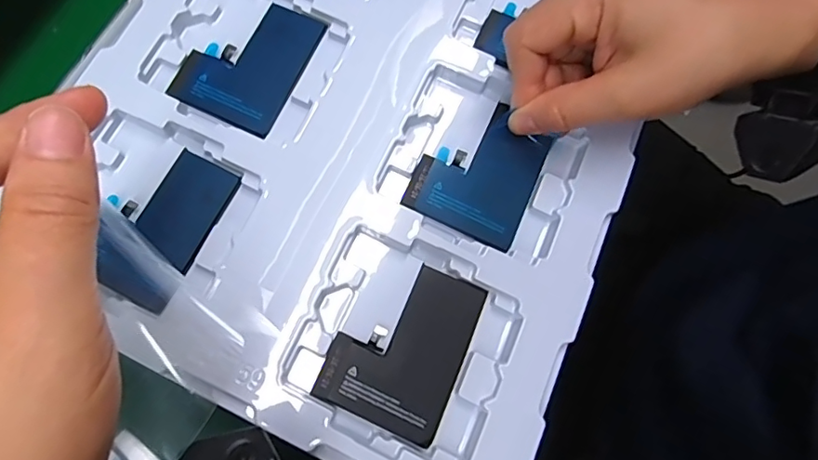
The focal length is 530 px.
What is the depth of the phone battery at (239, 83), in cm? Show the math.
Endpoints: (281, 5), (217, 118)
Actual size ≈ 7.2 cm
Apparent size = √((281 − 217)² + (118 − 5)²) = 130 px
Depth = focal length × actual size ÷ apparent size = 530 × 7.2 ÷ 130 = 29.4 cm
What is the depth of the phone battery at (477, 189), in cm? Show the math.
Endpoints: (507, 105), (450, 228)
Actual size ≈ 7.1 cm
Apparent size = √((507 − 450)² + (228 − 105)²) = 136 px
Depth = focal length × actual size ÷ apparent size = 530 × 7.1 ÷ 136 = 27.7 cm
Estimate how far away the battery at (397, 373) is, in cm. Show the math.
Endpoints: (435, 269), (372, 424)
Actual size ≈ 8.0 cm
Apparent size = √((435 − 372)² + (424 − 269)²) = 167 px
Depth = focal length × actual size ÷ apparent size = 530 × 8.0 ÷ 167 = 25.4 cm
